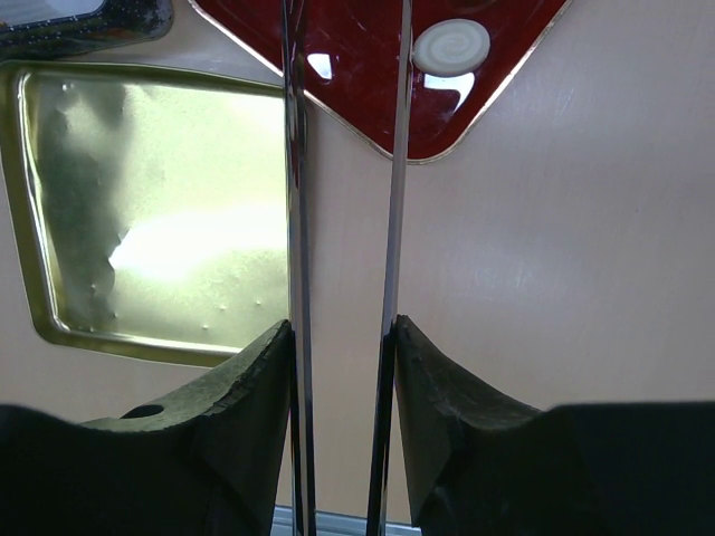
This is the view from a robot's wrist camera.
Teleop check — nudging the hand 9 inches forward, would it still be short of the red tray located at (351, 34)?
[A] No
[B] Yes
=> [A]
